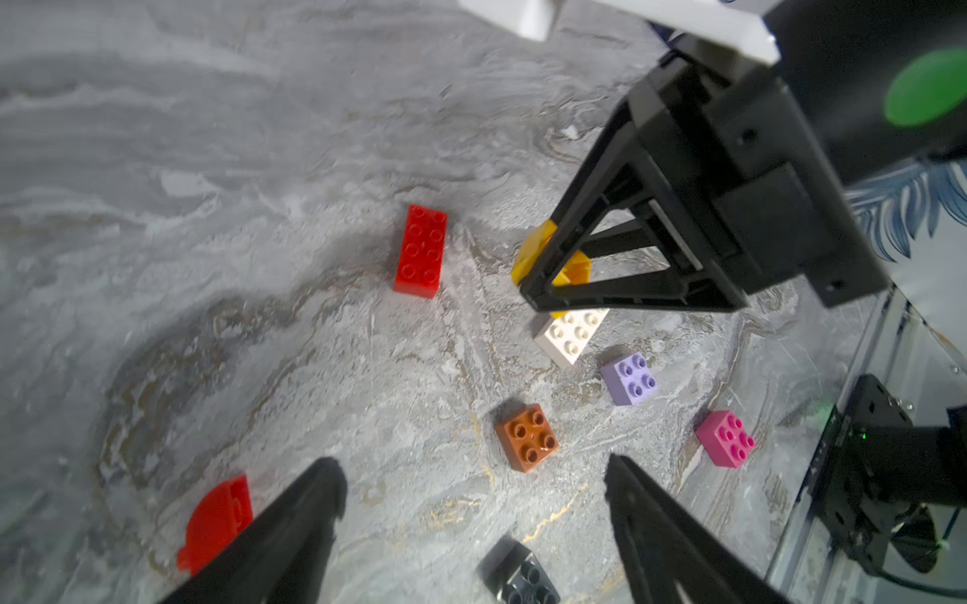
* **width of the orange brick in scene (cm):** 3.5
